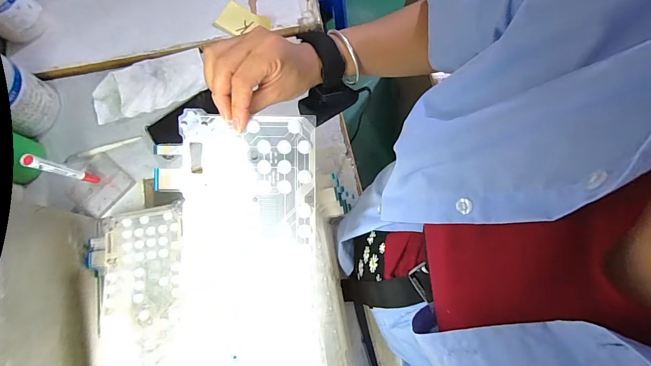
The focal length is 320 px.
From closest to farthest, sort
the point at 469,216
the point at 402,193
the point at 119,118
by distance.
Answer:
the point at 469,216 < the point at 402,193 < the point at 119,118

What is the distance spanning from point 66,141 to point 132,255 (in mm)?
280

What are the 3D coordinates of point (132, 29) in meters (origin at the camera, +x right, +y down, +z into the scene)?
(-0.406, -0.325, 0.672)

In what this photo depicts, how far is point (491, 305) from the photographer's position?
0.670 feet

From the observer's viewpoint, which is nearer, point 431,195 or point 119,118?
point 431,195

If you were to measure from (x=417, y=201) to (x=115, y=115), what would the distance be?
59.8 cm

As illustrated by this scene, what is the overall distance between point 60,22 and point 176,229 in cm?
53.7

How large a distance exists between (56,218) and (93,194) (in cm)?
9.1

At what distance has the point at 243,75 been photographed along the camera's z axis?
269mm

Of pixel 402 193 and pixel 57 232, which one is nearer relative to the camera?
pixel 402 193

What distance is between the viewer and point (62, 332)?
441 mm

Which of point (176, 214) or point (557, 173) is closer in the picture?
point (557, 173)

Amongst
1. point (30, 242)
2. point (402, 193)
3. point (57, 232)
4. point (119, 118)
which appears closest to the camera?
point (402, 193)

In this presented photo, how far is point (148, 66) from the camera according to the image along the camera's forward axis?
612mm

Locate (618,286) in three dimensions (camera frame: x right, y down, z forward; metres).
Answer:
(0.146, 0.052, 0.159)

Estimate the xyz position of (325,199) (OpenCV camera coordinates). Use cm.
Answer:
(0.0, 2.5, 46.9)

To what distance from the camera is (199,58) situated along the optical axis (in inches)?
24.68

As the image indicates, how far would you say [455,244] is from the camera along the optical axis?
23.7 cm

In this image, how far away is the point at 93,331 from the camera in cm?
48.1

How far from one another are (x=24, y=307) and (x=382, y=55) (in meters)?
0.517

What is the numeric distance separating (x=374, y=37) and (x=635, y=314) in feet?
1.022

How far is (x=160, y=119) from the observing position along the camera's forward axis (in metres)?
0.598

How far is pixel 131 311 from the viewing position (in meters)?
0.472
